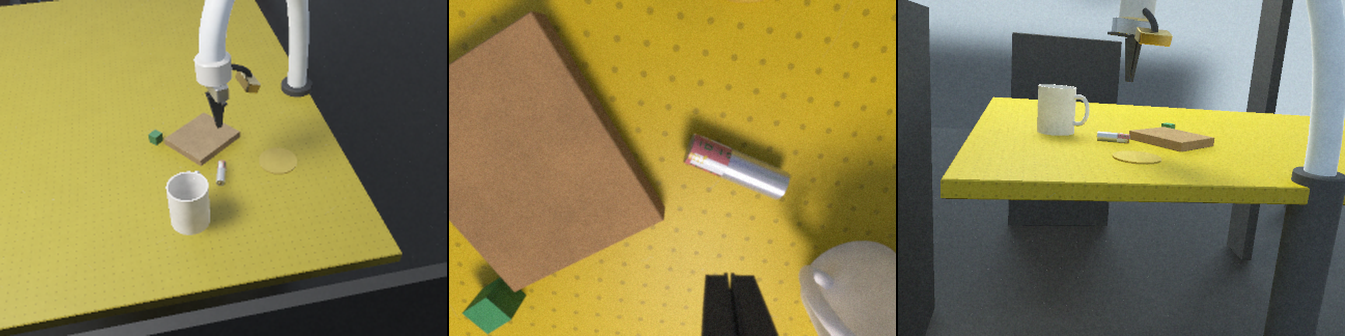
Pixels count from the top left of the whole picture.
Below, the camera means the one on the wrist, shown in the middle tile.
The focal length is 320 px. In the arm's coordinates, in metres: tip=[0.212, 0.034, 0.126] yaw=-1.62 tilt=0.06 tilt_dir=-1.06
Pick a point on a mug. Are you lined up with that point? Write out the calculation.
Mug: pixel (874, 296)
Where the gripper would land: (703, 163)
Offset right in the image ≈ 0.106 m
Offset up in the image ≈ -0.079 m
Image right, in the arm's axes = (cos(yaw), sin(yaw)) = (cos(-1.62), sin(-1.62)) = (-0.049, -0.999)
Image up, in the arm's axes = (-sin(yaw), cos(yaw)) = (0.999, -0.049)
Move = offset right · image right + offset up · image up = 0.106 · (-0.049, -0.999) + (-0.079) · (0.999, -0.049) = (-0.084, -0.102) m
Goal = tip + move = (0.212, 0.034) + (-0.084, -0.102) = (0.128, -0.068) m
Length of the move = √((-0.084)² + (-0.102)²) = 0.132 m
Lined up (within 0.02 m)? 0.132 ≥ 0.02, so no
